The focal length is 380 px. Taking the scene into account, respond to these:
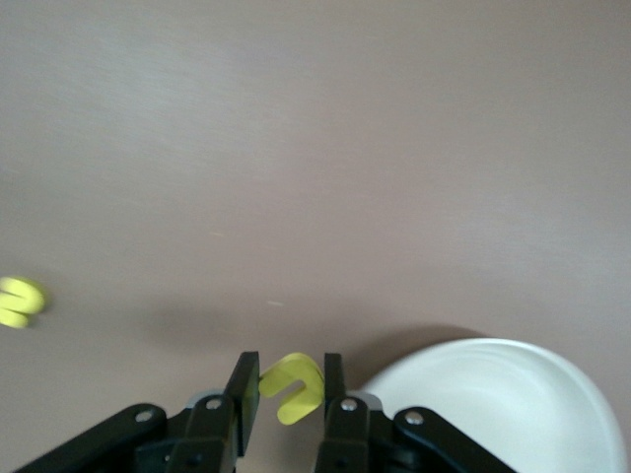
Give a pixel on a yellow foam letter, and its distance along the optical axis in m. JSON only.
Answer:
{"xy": [17, 302], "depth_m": 0.204}

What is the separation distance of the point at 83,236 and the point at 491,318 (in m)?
0.256

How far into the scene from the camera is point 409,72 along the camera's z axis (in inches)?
9.28

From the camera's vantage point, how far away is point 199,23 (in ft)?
0.712

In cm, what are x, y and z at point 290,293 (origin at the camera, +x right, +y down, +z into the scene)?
(-1.7, 3.3, 23.2)

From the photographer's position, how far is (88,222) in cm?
21.4

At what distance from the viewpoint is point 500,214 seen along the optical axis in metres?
0.248

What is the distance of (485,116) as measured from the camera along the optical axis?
24.4 centimetres

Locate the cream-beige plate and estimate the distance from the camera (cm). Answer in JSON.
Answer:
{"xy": [513, 404], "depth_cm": 24.8}

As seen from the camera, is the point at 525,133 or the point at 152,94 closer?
the point at 152,94

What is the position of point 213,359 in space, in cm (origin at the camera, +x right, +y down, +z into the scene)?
(-6.3, 7.2, 22.7)

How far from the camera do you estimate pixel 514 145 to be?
0.248 metres

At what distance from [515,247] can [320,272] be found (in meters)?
0.131

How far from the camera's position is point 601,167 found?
0.258 metres

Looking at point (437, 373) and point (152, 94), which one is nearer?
point (152, 94)

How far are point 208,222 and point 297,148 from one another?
6.8 centimetres

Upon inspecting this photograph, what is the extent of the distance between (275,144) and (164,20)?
3.66 inches

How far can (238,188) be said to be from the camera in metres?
0.225

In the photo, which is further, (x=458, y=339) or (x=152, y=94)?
(x=458, y=339)
